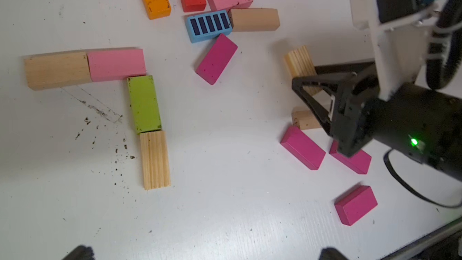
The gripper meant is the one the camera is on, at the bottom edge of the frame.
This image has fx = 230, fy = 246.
Q1. Which of the pink block seen at (297, 141) and the lime green block seen at (140, 83) has the smaller distance to the fingertips?
1. the lime green block
2. the pink block
A1. 1.

Q2. What is the separation between the fingertips and the plain wood block seen at (151, 140)?
1. 11.8 inches
2. 7.0 inches
A2. 2.

